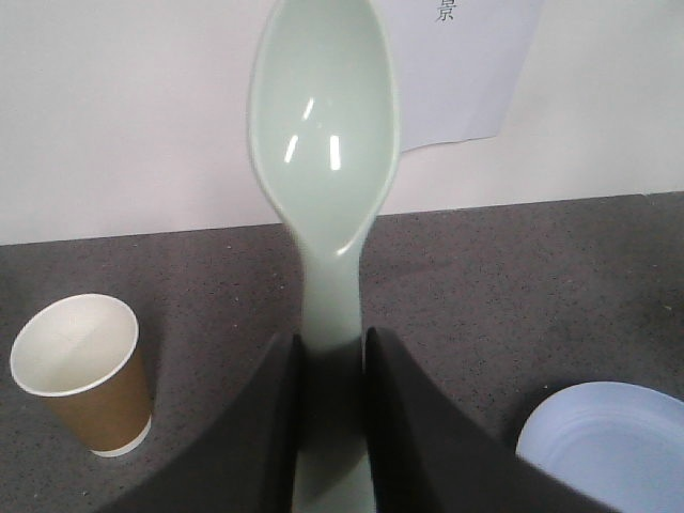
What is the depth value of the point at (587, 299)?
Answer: It's about 60.7cm away.
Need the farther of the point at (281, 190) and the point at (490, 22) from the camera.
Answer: The point at (490, 22) sits farther back.
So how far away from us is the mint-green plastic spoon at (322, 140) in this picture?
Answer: The mint-green plastic spoon at (322, 140) sits about 12.4cm away.
